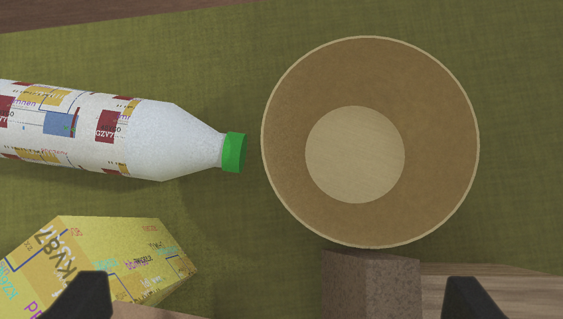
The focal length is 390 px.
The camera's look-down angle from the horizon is 81°.
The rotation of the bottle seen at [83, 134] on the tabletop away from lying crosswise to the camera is 9°.
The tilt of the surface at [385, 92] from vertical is 35°.
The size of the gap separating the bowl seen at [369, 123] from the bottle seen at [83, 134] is 0.019 m.
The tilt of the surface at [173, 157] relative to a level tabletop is 41°.
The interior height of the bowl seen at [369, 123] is 0.061 m.
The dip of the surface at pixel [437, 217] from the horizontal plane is 80°.
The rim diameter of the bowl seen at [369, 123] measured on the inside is 0.140 m.
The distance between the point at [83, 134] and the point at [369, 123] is 0.216 m.
